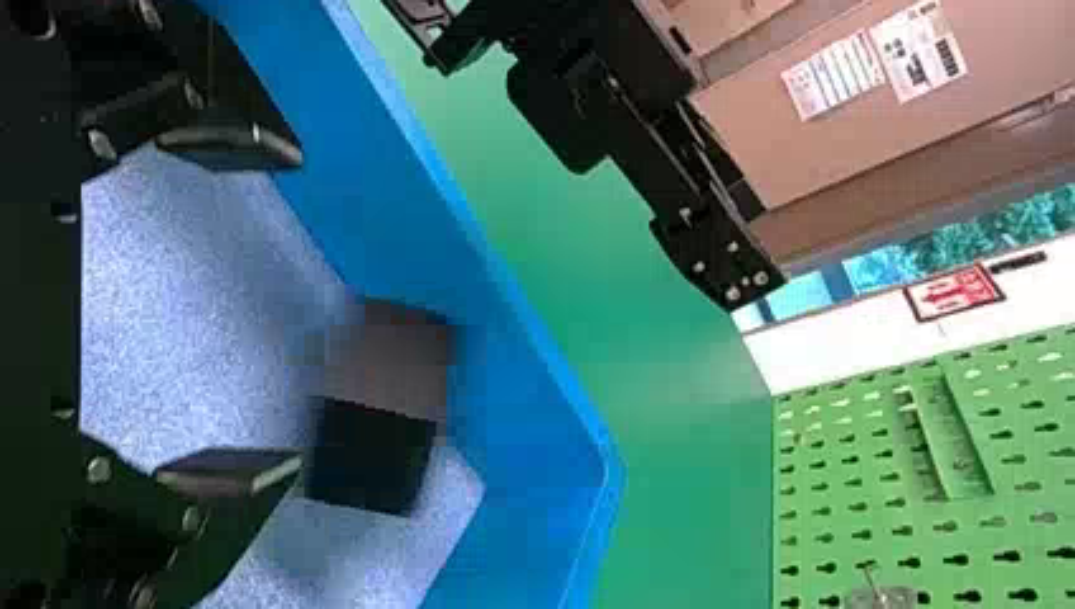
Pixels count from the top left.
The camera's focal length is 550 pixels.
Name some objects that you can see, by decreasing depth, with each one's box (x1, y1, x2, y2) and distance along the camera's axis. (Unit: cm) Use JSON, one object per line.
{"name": "cardboard box", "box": [695, 0, 1075, 211], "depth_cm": 166.9}
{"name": "red and white sign", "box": [903, 264, 1004, 322], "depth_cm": 122.1}
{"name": "green pegboard", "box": [773, 327, 1075, 609], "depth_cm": 75.8}
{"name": "blue plastic bin", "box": [200, 0, 624, 609], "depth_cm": 29.7}

